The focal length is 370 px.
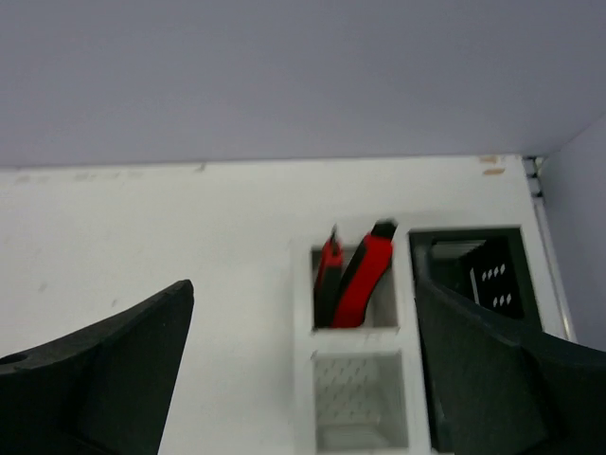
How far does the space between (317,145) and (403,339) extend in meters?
0.256

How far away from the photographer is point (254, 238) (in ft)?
1.519

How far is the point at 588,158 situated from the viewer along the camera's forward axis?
1.450 feet

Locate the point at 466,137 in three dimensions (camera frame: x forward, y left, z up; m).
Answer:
(0.465, -0.199, 0.115)

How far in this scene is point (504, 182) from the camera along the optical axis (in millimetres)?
499

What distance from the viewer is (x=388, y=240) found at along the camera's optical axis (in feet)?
1.023

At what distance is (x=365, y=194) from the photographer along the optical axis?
0.485 m

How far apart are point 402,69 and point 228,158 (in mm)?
237

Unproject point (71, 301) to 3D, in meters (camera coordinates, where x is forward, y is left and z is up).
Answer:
(0.431, 0.276, -0.084)

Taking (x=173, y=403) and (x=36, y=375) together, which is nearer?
(x=36, y=375)

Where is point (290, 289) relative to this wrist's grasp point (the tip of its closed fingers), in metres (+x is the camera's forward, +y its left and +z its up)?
(0.298, 0.019, -0.048)

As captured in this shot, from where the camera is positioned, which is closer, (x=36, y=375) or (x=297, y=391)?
(x=36, y=375)

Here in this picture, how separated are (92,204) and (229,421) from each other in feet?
1.022

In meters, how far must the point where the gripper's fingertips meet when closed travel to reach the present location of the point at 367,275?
0.179

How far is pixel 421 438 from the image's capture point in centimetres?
28.9

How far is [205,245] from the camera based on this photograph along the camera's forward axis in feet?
1.502

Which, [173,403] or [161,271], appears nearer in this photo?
[173,403]

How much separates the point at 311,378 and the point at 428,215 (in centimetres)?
27.3

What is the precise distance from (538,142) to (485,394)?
502mm

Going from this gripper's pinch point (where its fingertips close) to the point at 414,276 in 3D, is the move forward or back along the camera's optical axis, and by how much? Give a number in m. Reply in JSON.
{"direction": "forward", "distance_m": 0.181}

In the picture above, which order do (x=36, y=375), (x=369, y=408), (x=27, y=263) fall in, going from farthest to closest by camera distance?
1. (x=27, y=263)
2. (x=369, y=408)
3. (x=36, y=375)

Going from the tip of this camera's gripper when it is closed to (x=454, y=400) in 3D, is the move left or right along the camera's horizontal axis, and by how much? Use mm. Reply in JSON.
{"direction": "right", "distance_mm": 46}

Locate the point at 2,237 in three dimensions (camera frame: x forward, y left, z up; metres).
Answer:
(0.450, 0.373, -0.009)

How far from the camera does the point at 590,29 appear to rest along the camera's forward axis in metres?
0.314

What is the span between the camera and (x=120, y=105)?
0.367 meters

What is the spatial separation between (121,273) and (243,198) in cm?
17.2

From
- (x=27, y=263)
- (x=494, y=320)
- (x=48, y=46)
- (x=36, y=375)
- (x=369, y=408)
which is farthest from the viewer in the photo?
(x=27, y=263)
